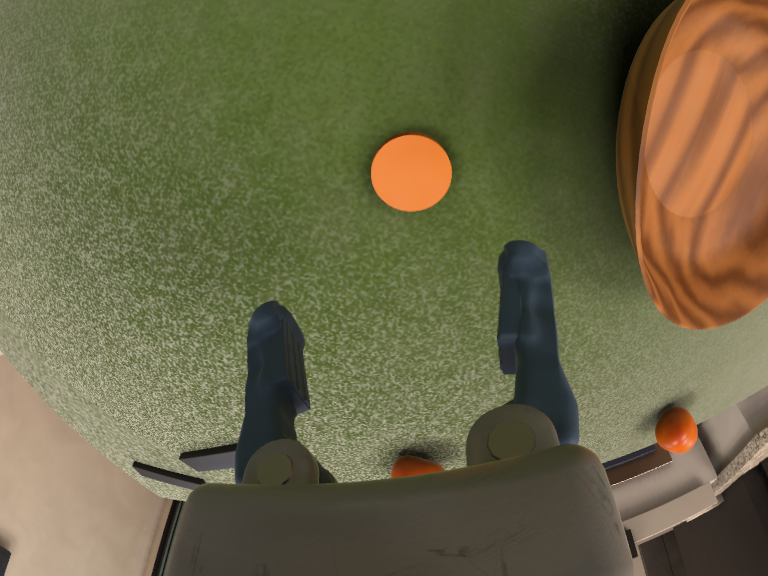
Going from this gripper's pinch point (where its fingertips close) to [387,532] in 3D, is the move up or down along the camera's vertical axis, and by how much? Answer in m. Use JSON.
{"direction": "down", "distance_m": 0.030}

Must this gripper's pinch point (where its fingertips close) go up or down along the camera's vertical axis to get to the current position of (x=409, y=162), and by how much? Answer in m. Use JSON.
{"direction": "up", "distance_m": 0.088}

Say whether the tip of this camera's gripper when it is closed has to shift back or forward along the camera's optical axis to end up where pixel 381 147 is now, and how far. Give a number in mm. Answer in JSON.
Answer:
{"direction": "forward", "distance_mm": 102}

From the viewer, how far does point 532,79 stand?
202 millimetres

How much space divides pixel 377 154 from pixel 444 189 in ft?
0.175

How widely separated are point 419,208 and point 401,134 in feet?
0.180

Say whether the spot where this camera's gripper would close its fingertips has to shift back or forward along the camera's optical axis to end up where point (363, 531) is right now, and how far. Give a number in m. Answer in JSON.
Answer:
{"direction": "back", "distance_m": 0.083}

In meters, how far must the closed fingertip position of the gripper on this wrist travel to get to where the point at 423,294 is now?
0.191

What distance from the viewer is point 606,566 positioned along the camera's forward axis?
0.026 meters

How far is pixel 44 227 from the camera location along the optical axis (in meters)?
0.264

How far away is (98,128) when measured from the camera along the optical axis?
8.38 inches

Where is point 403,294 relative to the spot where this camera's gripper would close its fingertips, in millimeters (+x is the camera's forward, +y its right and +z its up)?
(188, 14, -3)

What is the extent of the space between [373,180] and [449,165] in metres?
0.054

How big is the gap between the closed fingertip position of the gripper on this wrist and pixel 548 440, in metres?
0.076

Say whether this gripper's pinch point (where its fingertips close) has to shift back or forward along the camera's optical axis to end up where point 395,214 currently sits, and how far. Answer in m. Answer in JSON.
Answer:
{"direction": "forward", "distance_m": 0.144}

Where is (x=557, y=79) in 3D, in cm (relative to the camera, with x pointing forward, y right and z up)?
(20.0, 12.4, 14.9)

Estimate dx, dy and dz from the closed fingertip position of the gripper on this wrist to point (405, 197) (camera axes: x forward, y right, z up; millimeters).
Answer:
(121, 12, 67)

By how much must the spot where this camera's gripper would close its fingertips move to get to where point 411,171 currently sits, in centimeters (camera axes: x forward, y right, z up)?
(11.0, 1.6, 8.3)

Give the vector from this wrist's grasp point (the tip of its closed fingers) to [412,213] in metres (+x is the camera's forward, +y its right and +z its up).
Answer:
(0.143, 0.019, 0.060)

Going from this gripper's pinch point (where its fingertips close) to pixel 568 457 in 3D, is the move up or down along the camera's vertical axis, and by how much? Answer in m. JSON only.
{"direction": "down", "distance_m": 0.020}
